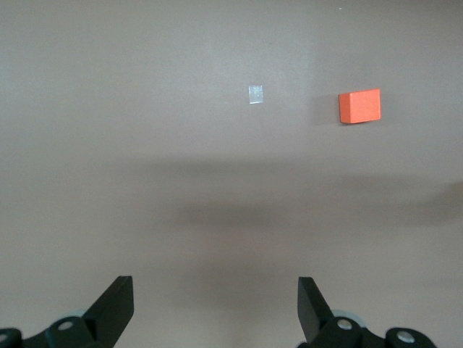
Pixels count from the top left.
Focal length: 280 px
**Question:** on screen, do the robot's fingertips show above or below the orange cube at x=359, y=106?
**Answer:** below

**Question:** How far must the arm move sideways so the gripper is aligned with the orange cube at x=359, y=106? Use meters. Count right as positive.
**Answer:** +0.214

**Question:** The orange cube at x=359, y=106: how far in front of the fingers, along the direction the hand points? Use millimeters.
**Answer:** 302

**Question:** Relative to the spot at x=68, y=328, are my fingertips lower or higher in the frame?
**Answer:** higher

